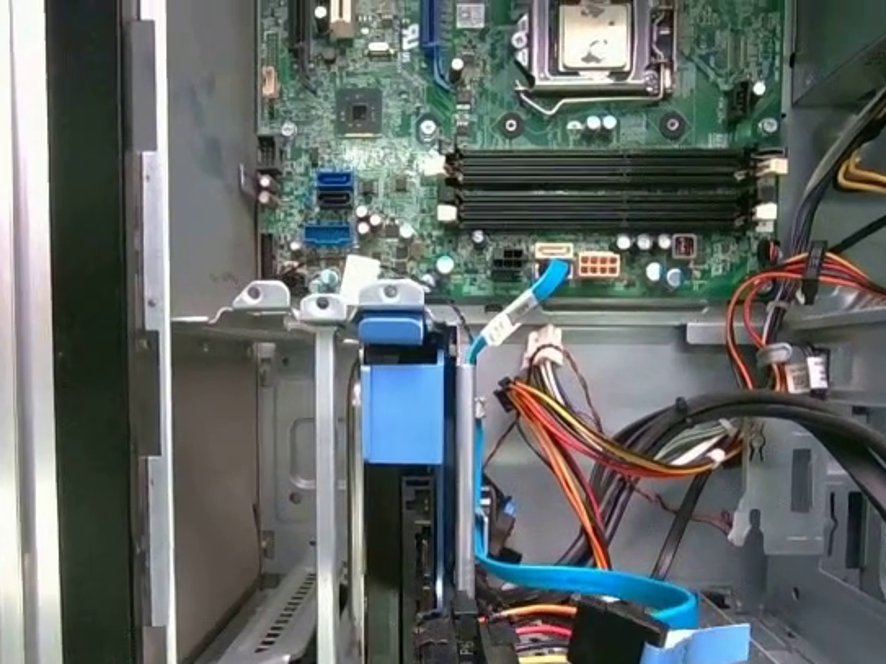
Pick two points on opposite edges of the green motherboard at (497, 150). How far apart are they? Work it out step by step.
Real size: about 24.3 cm
Edges: (258, 150), (780, 150)
Size in pixels = 780 - 258 = 522 px
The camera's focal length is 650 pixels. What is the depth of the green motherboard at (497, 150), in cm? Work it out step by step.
Depth = focal length * real size / size in pixels = 650 * 24.3 / 522 = 30.3 cm
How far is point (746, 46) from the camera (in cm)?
30.2
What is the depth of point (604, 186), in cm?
30.2
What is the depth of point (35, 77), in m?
0.33
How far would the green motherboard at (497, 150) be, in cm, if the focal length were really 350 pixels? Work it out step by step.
Depth = focal length * real size / size in pixels = 350 * 24.3 / 522 = 16.3 cm
